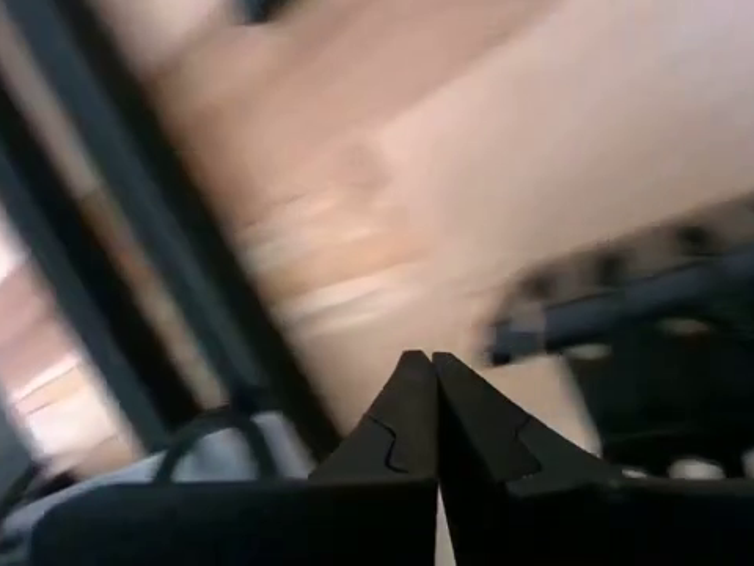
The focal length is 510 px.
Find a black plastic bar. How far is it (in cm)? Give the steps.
Pixel: (29, 189)
Edges: (16, 228), (68, 196)
Span in pixels = sqrt((68 - 16)^2 + (228 - 196)^2) = 61 px
Real span: about 2.1 cm
Distance = focal length * real span / span in pixels = 510 * 2.1 / 61 = 17.6 cm
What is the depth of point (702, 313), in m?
0.10
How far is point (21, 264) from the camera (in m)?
0.20
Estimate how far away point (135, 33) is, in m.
0.15
